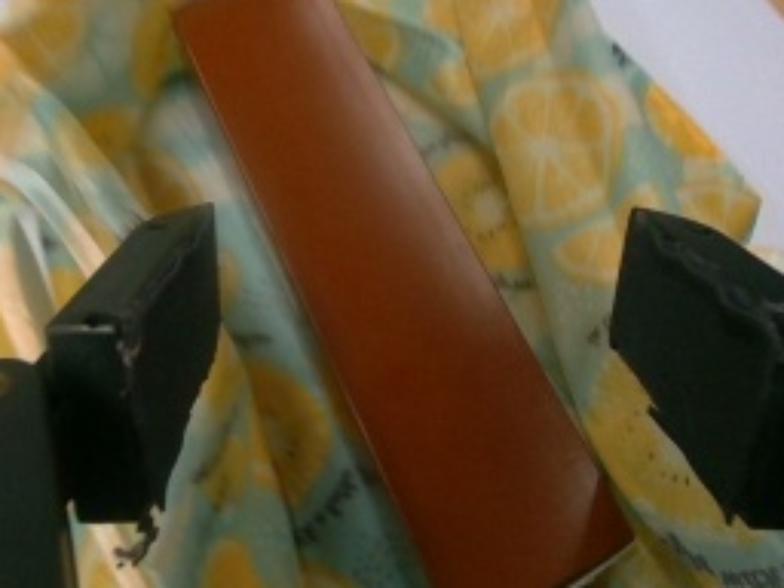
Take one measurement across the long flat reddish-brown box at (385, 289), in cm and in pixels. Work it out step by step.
Physical span ≈ 4.7 cm
Opposite edges: (313, 326), (469, 248)
Span in pixels = √((469 - 313)² + (326 - 248)²) = 174 px
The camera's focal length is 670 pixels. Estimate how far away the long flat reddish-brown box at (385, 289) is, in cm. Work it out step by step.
Depth = focal length × physical span / span in pixels = 670 × 4.7 / 174 = 18.1 cm
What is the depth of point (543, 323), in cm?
22.6
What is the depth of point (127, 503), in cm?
7.3
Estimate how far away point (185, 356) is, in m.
0.084
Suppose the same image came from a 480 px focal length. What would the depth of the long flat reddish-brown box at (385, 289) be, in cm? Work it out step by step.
Depth = focal length × physical span / span in pixels = 480 × 4.7 / 174 = 13.0 cm
